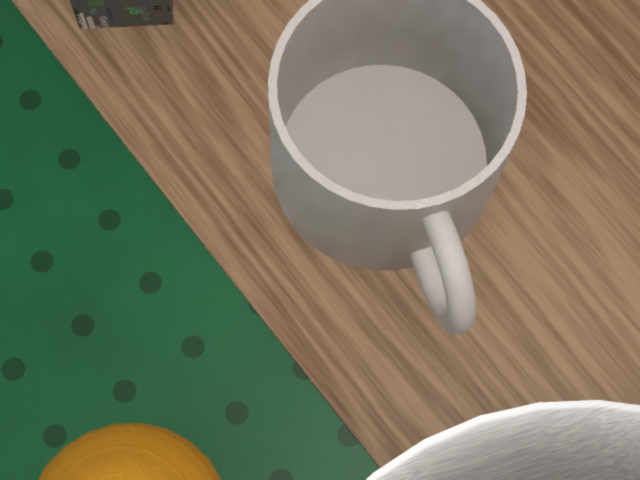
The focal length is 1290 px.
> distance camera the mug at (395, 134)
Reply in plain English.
It's roughly 0.502 m from the lens.
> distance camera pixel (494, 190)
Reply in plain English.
It's roughly 0.501 m from the lens.
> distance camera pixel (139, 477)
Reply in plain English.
It's roughly 0.408 m from the lens.
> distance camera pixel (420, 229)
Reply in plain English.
It's roughly 0.443 m from the lens.
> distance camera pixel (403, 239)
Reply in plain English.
It's roughly 0.451 m from the lens.
